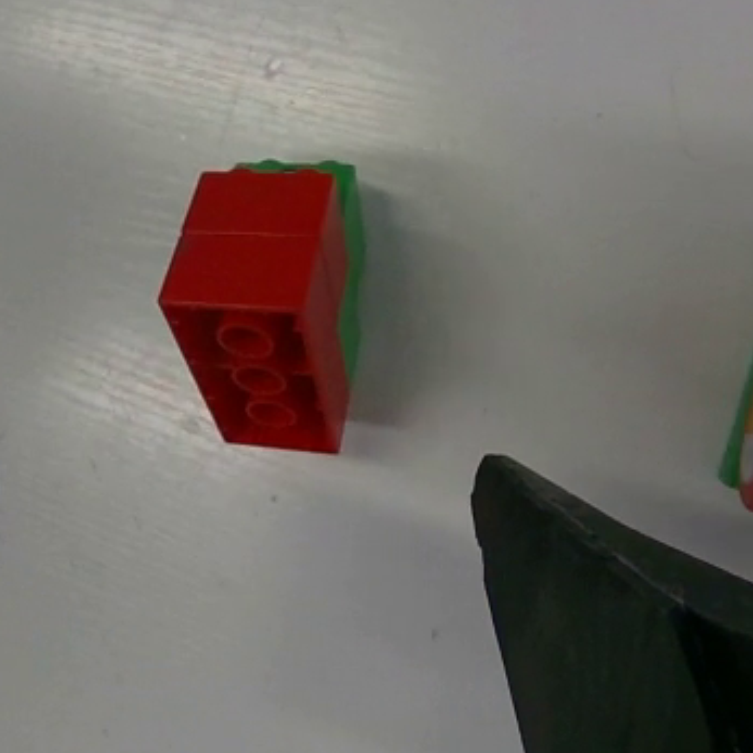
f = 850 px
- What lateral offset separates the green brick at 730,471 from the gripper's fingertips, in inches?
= right by 4.9
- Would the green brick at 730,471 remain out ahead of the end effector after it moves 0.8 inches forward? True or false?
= true
